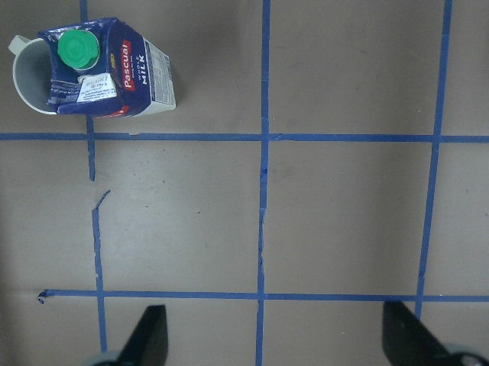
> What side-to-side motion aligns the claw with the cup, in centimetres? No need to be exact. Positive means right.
-26
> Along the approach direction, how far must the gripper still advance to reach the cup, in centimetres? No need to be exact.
27
